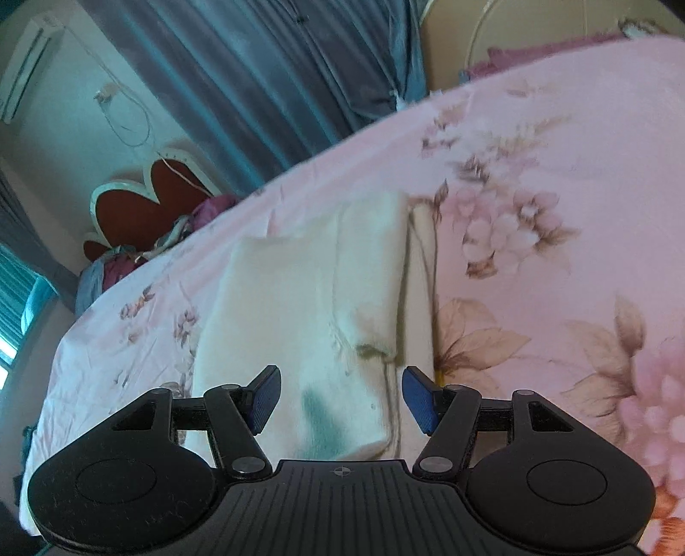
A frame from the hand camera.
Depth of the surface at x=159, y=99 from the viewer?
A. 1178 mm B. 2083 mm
A. 1178 mm

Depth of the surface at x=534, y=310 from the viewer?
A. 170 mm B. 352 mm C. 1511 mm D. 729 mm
A. 170 mm

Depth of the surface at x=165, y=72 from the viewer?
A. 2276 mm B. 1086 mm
B. 1086 mm

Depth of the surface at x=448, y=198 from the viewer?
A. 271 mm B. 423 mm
A. 271 mm

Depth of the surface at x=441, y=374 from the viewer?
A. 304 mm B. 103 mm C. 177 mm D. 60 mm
C. 177 mm

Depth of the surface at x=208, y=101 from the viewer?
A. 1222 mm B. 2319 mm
A. 1222 mm

